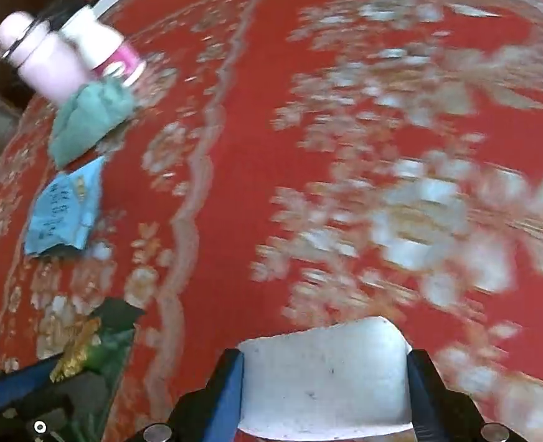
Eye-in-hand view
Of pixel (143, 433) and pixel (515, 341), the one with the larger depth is pixel (515, 341).
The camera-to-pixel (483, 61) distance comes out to eight inches.
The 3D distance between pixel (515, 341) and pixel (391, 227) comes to three inches.
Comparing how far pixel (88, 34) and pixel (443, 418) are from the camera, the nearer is pixel (443, 418).
